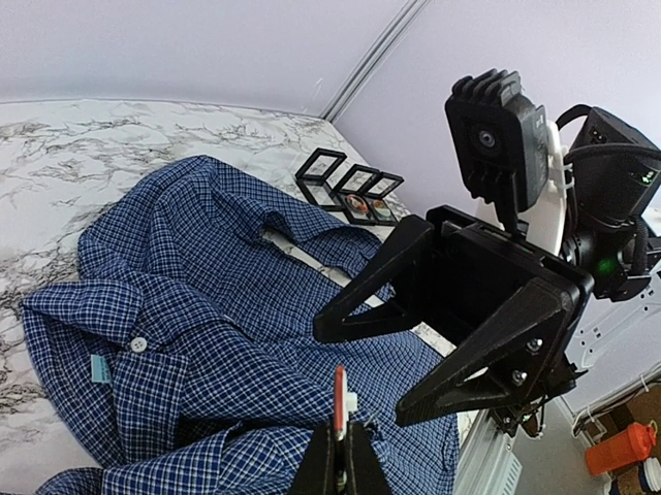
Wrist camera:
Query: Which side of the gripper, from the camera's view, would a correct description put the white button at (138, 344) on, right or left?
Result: Left
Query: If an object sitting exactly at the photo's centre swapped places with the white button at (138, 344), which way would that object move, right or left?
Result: Left
